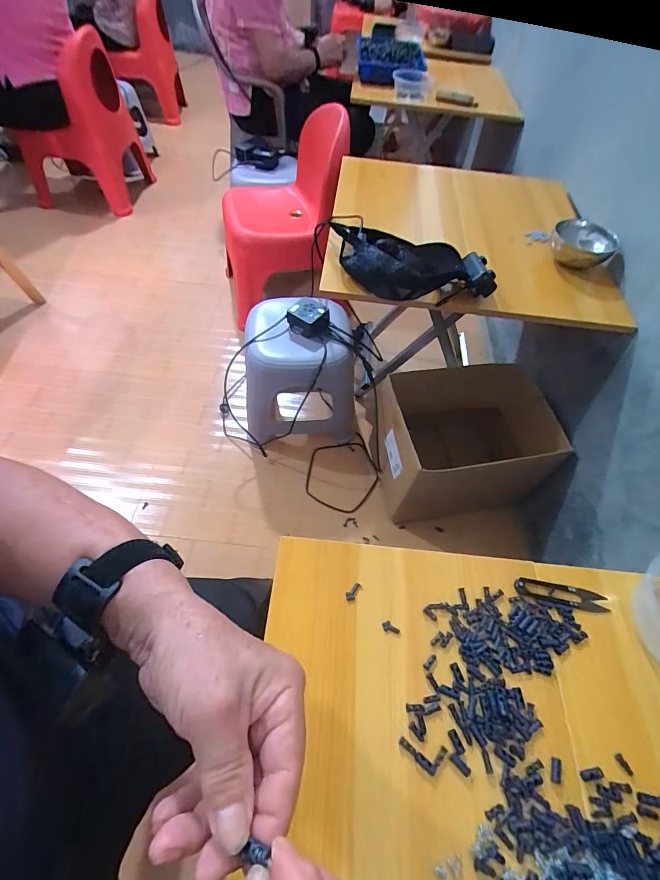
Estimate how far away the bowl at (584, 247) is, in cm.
79.6
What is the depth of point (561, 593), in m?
0.426
